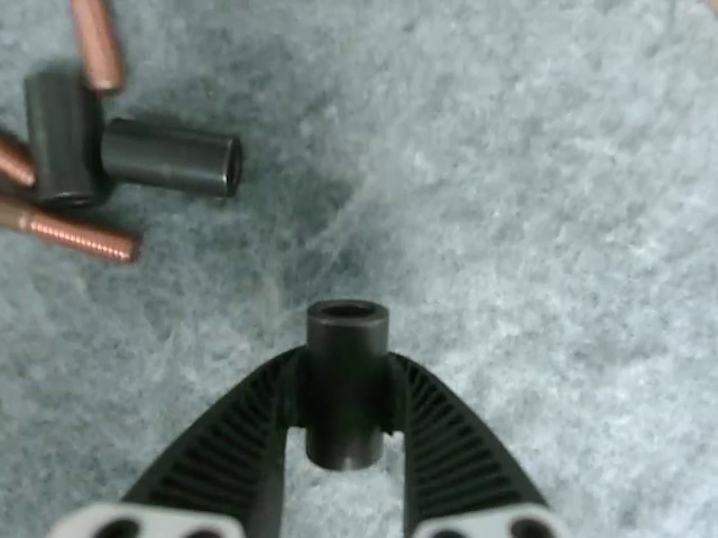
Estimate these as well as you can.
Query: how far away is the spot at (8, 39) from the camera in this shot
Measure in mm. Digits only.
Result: 148
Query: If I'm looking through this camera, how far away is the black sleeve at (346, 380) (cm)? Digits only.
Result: 11.1
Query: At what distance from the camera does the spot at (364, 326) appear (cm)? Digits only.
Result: 11.0
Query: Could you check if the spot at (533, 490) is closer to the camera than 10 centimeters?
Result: yes
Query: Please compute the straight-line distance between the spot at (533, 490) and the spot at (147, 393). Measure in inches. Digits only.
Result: 4.4
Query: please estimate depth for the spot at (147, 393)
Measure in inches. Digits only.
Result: 5.8
